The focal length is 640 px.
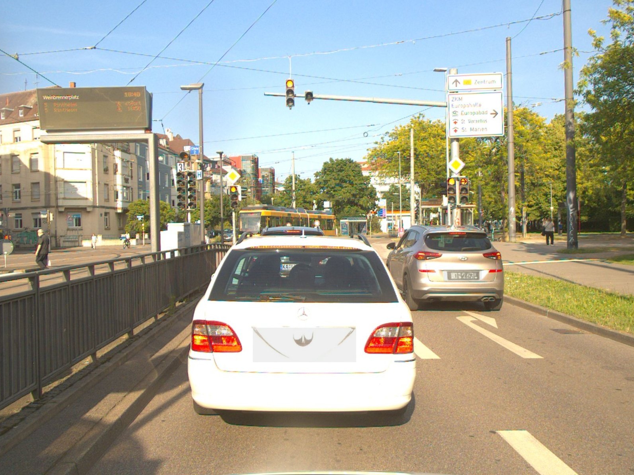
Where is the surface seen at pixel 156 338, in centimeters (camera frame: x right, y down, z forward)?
(-207, 125, 826)

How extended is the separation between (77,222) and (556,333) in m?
75.2

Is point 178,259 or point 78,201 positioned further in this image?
point 78,201

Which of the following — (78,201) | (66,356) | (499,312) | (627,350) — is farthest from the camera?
(78,201)

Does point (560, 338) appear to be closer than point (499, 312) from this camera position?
Yes

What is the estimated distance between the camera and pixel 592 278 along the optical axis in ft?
54.5

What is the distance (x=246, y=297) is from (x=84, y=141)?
6.36 m

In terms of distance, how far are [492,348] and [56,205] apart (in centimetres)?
7371

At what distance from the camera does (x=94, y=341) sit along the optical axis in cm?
627

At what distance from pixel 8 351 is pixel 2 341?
0.35ft

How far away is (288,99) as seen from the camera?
2025 cm

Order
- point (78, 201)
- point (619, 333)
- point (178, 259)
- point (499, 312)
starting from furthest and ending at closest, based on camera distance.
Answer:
point (78, 201), point (499, 312), point (178, 259), point (619, 333)

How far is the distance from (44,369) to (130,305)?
274cm

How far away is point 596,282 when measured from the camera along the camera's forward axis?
15.5 meters

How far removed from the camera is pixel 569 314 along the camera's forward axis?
36.9 ft

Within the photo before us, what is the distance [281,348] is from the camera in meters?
4.49

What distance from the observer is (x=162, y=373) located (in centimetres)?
649

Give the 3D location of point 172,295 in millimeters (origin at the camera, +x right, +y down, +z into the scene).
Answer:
(-2332, 881, 10281)

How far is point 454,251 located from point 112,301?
6.91 m

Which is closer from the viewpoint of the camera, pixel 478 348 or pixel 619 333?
pixel 478 348

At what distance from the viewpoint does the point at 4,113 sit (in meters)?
78.7

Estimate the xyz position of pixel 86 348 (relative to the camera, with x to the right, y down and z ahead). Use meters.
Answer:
(-2.19, 1.01, 6.09)

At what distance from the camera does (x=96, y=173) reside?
7674 centimetres
